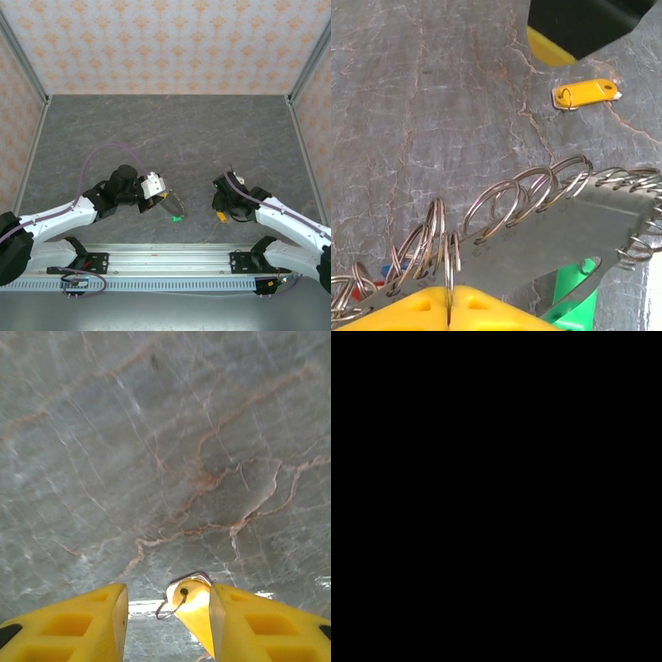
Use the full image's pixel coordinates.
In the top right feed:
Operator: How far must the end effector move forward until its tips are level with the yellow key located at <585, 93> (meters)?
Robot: ~0.205 meters.
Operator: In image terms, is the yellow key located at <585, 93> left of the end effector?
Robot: No.
